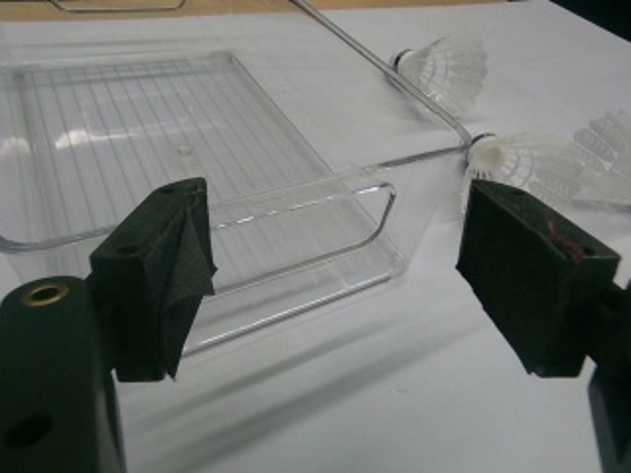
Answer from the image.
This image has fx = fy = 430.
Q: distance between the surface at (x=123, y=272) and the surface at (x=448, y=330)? The distance is about 15.5 cm.
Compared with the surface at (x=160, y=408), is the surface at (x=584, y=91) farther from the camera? Yes.
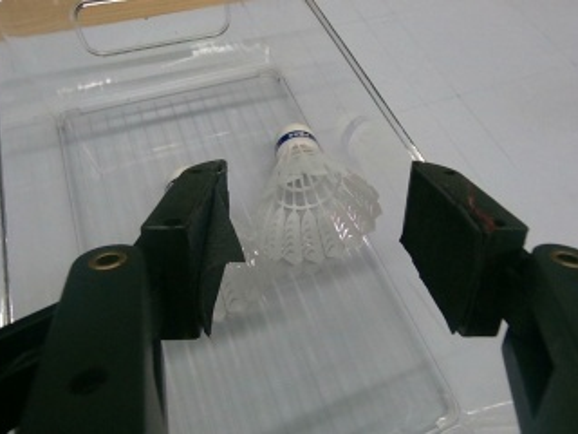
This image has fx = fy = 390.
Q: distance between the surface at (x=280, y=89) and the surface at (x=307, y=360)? The distance is about 18.4 cm.
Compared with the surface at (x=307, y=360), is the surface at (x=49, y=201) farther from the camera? Yes.
